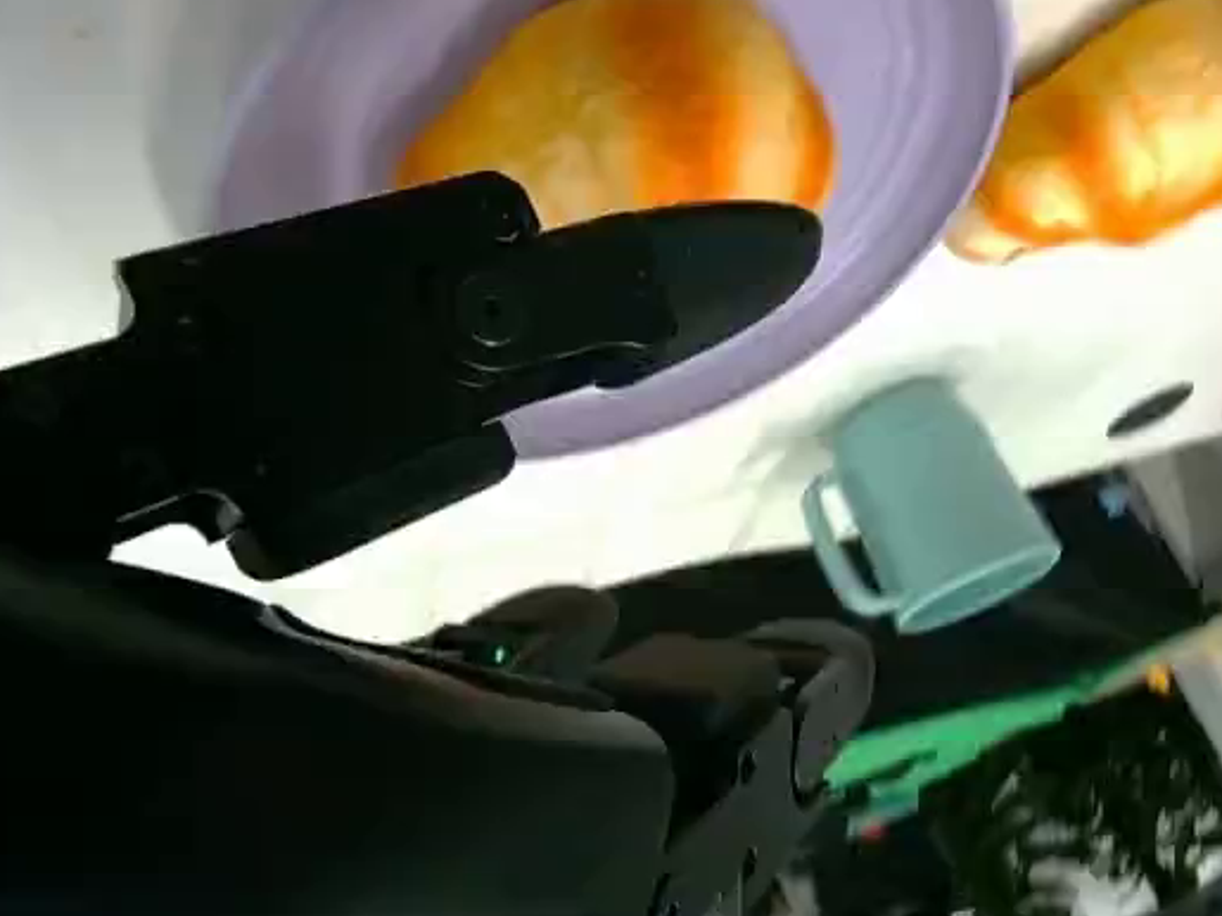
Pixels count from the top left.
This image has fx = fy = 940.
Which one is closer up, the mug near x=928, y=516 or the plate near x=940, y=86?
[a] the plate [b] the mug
a
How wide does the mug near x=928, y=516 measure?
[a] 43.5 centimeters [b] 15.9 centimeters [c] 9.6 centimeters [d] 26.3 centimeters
c
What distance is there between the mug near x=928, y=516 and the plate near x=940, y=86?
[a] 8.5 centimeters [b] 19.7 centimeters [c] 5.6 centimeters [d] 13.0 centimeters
b
